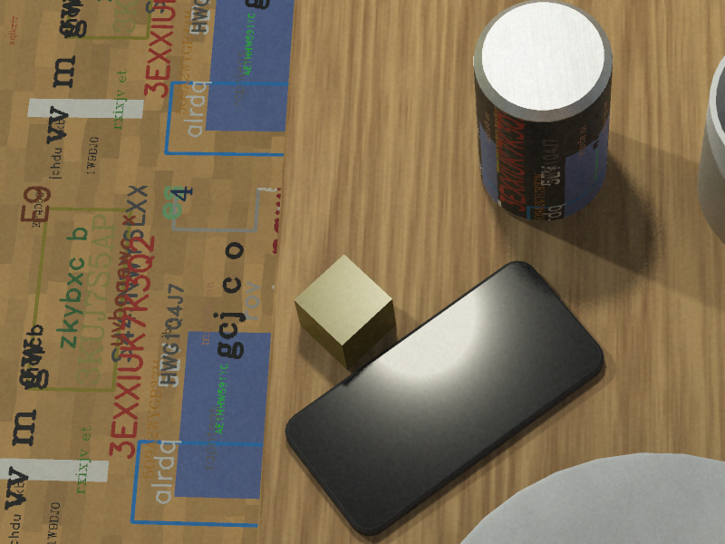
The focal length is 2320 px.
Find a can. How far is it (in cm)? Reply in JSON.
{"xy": [543, 108], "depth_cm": 109.2}
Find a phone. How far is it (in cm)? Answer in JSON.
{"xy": [443, 397], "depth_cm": 116.0}
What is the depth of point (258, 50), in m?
1.979
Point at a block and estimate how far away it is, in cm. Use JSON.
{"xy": [345, 312], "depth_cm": 115.3}
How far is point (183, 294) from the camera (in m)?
1.895
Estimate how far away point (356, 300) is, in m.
1.155
